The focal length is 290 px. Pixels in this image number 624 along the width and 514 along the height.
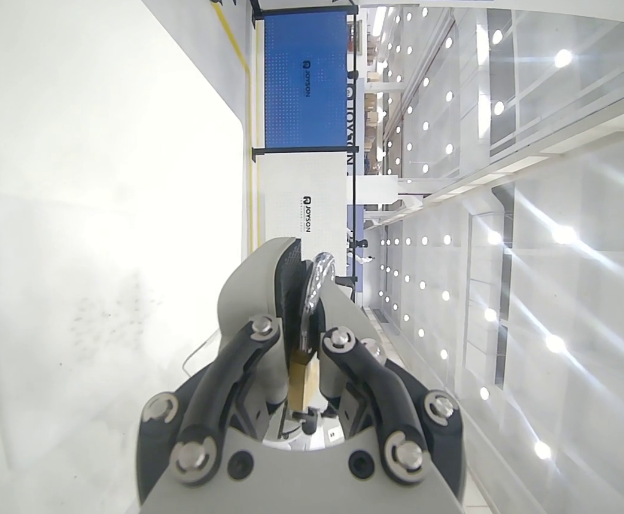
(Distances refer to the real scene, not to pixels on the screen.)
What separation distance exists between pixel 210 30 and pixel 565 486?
9122 mm

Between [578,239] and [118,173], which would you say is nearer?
[118,173]

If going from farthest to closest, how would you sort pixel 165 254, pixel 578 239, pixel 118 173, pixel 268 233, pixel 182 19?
pixel 578 239, pixel 268 233, pixel 182 19, pixel 165 254, pixel 118 173

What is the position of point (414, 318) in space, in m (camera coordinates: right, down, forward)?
(3.358, 2.010, 9.314)

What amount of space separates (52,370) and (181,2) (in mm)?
2150

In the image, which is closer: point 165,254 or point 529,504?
point 165,254

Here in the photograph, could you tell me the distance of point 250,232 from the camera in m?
3.181

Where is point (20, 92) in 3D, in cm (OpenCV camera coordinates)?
(-20.6, -11.7, 18.5)

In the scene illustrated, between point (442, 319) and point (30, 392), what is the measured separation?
9.154 metres

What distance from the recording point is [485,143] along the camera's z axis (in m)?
6.497

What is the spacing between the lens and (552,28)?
487.4 cm

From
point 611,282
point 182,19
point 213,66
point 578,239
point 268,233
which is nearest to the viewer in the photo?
point 182,19

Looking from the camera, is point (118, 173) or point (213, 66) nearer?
point (118, 173)

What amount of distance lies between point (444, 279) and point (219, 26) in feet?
25.893

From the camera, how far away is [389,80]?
8074 mm

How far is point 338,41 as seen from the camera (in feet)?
9.898

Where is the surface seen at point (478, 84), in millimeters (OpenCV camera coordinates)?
(3700, -3829, 6264)

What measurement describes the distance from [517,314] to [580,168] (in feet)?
10.390

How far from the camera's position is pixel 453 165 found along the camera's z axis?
724.1 centimetres

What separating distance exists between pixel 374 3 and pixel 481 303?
6.684 meters

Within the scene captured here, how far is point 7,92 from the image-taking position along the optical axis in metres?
0.176

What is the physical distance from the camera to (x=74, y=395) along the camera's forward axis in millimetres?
239

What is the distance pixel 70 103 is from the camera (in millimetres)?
228
